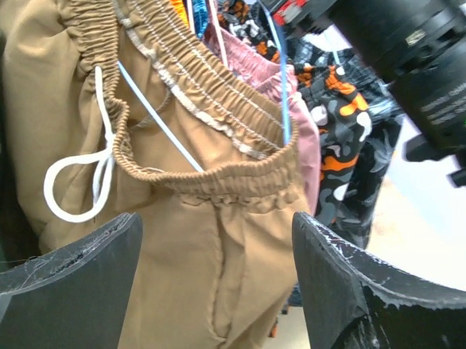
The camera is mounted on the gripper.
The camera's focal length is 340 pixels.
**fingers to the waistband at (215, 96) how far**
Approximately 6.3 inches.

